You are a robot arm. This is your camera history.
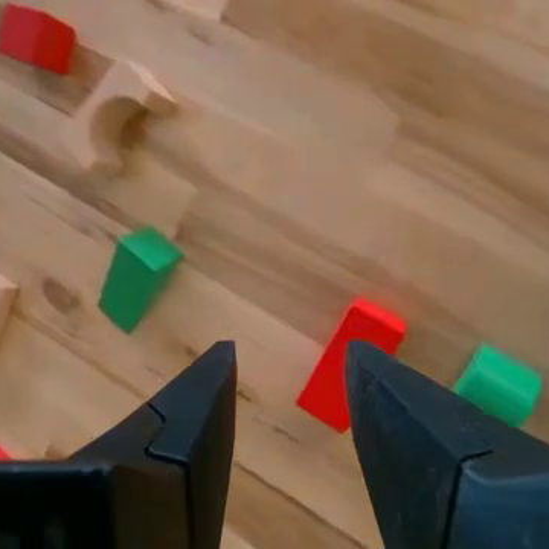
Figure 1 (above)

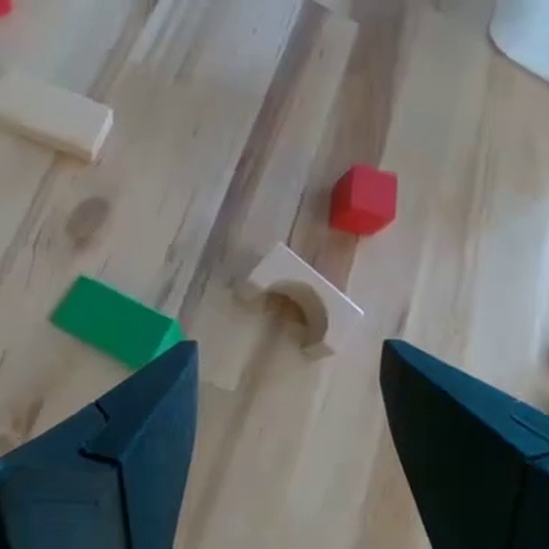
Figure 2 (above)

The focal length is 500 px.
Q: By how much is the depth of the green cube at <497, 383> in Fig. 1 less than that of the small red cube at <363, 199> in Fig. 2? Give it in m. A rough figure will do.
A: 0.05
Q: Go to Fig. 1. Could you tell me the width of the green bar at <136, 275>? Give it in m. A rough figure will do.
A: 0.03
